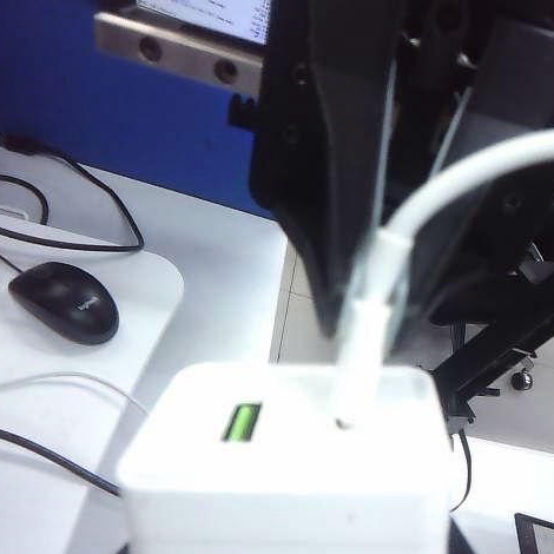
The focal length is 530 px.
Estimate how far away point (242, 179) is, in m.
0.768
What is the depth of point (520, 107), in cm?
11.4
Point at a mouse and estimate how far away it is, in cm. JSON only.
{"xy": [64, 295], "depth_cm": 50.6}
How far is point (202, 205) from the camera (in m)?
0.785
